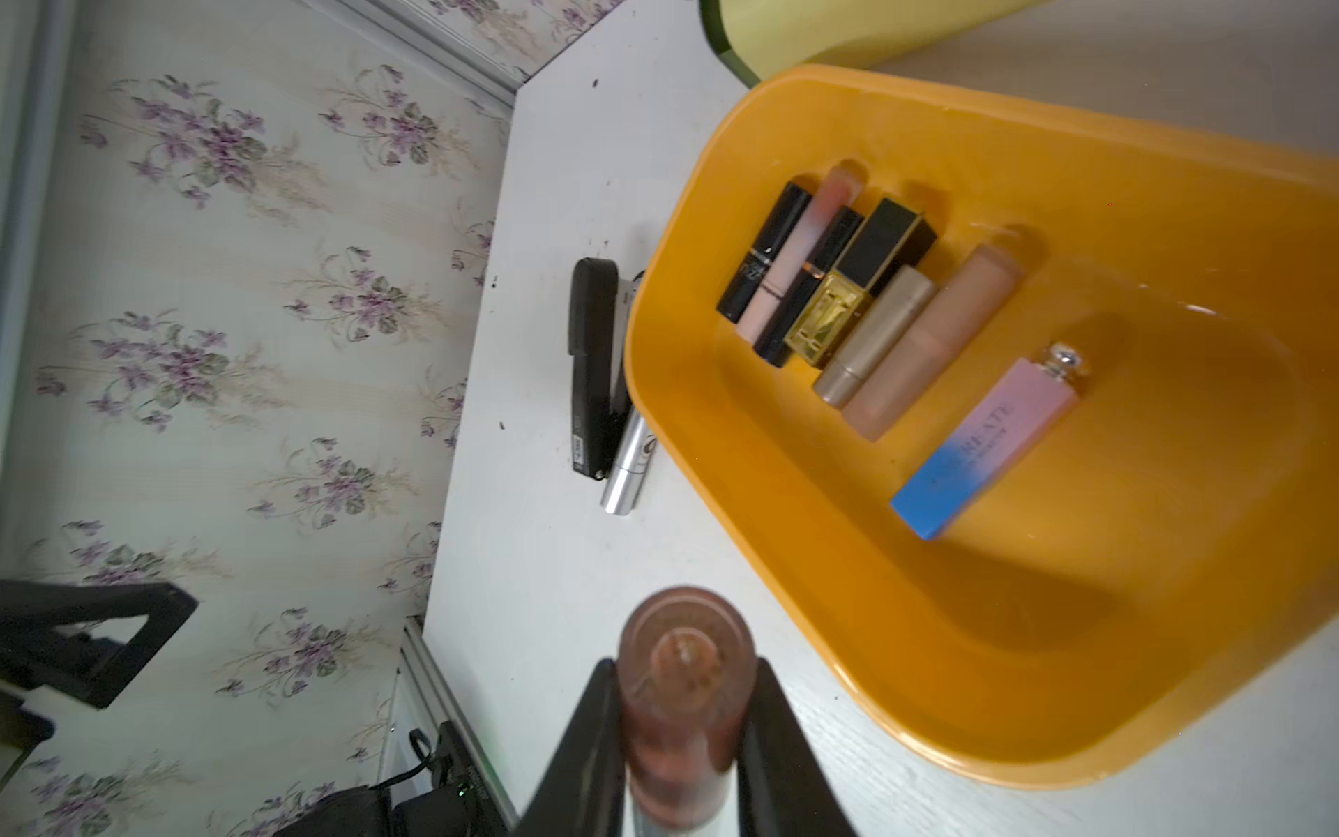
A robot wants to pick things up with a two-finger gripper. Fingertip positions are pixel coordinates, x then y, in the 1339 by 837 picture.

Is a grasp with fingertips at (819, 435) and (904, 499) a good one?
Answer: No

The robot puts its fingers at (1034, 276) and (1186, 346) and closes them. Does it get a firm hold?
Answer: No

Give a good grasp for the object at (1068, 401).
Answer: [[948, 411], [1045, 490]]

